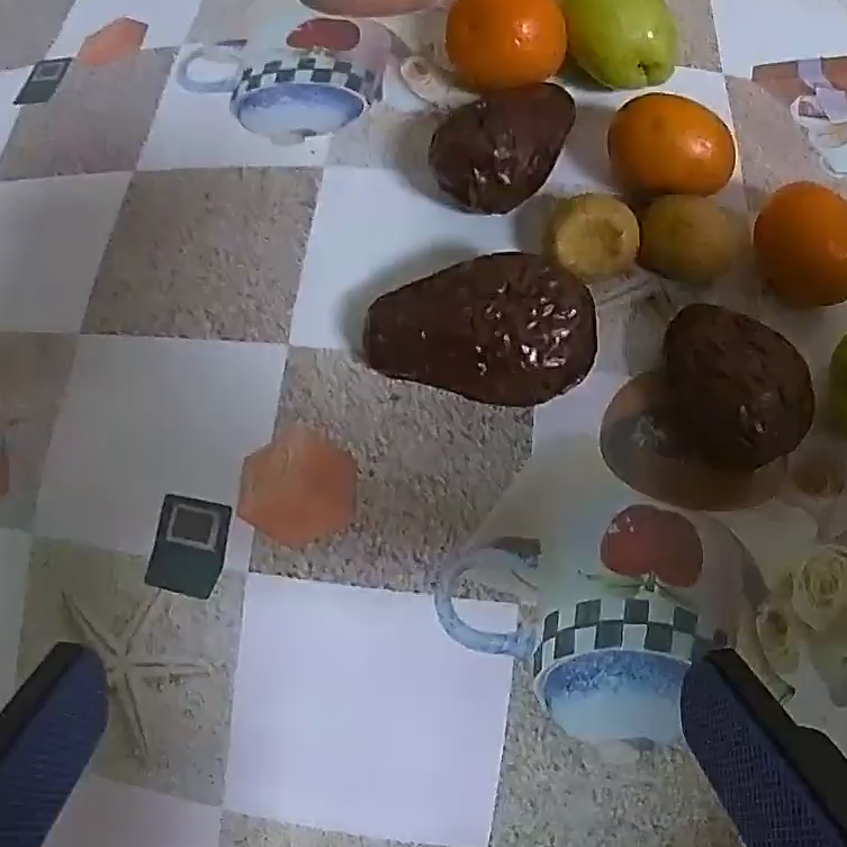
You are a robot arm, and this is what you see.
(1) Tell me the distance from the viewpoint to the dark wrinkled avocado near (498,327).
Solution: approximately 152 mm
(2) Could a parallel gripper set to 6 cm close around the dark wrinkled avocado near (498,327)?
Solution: yes
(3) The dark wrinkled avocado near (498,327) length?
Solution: approximately 55 mm
